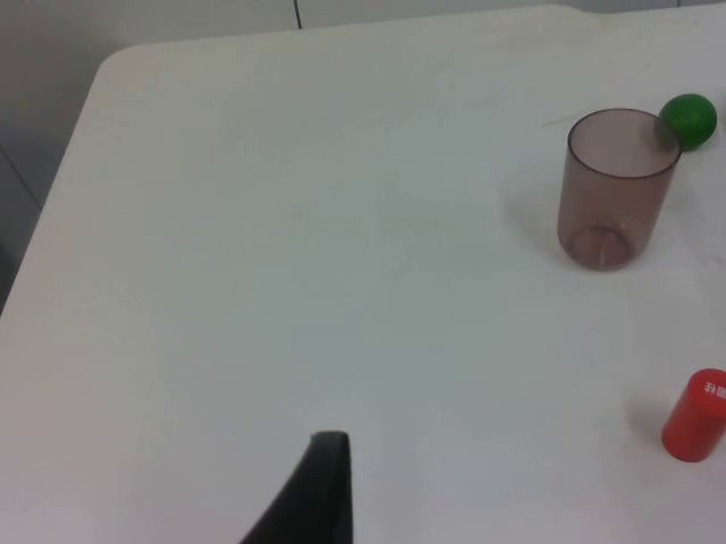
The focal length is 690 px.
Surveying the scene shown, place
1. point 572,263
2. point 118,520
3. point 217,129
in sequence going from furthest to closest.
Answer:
point 217,129, point 572,263, point 118,520

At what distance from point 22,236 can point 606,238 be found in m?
0.837

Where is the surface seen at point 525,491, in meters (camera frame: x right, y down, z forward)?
(0.092, 0.120, 0.406)

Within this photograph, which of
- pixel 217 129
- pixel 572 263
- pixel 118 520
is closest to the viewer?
pixel 118 520

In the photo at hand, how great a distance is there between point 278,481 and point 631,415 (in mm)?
220

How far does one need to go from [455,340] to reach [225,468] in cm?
17.3

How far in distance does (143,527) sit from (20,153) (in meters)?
0.639

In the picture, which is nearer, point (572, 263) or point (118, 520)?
point (118, 520)

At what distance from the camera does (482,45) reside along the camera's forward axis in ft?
2.347

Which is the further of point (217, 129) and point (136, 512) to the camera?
point (217, 129)

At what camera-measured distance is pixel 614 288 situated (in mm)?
496

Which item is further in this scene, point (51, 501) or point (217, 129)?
point (217, 129)

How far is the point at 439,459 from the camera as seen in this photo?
0.423 meters

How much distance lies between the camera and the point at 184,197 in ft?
1.972

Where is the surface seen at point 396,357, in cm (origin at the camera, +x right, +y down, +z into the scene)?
(2.0, 5.0, 47.4)

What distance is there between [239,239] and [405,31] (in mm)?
331

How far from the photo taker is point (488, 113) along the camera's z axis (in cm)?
64.1

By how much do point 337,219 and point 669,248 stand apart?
25.3 centimetres

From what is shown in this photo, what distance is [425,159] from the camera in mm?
606

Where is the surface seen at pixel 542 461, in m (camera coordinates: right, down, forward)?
(0.104, 0.106, 0.416)

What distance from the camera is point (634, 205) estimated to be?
44.7 centimetres

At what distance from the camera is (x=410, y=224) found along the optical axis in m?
0.556

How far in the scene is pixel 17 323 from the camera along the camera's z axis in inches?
20.64
